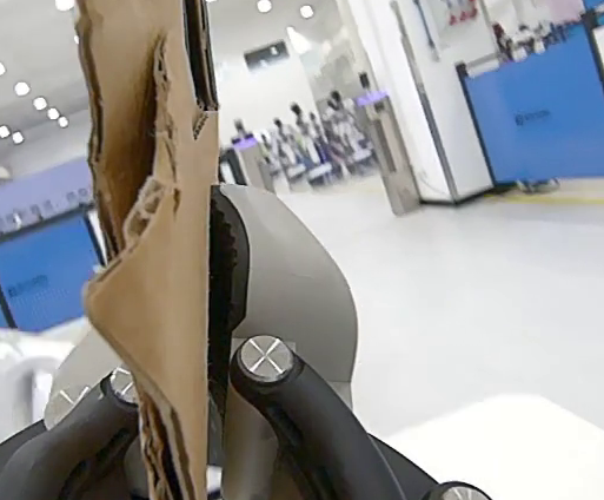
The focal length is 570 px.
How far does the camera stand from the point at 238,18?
209.45 inches

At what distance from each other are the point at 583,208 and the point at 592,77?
78.9 cm

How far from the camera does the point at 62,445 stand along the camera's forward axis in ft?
0.261

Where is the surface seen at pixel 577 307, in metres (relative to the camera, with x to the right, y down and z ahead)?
(1.113, 0.238, 2.501)

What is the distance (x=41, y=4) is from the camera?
526.2 cm

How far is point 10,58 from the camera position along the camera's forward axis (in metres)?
5.288

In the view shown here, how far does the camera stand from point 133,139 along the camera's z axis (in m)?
0.064

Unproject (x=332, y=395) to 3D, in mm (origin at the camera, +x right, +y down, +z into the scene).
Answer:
(3, 22, 89)

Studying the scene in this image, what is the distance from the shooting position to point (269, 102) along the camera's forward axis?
5.194 metres

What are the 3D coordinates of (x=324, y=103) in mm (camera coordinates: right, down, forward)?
(145, -1356, 5321)

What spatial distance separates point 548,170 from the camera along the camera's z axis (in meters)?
4.182

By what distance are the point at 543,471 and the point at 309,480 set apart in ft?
1.908

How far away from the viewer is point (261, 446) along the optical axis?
0.306ft

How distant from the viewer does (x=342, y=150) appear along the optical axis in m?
5.399
